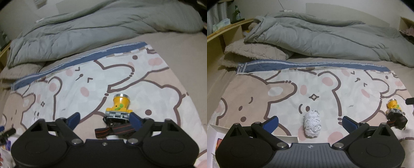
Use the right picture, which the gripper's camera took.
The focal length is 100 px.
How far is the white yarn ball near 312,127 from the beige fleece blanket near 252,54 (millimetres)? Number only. 477
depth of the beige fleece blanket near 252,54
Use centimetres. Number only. 42.4
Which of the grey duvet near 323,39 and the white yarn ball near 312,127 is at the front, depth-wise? white yarn ball
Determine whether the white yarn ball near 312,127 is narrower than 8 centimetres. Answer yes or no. yes
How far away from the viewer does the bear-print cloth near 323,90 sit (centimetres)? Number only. 37.1
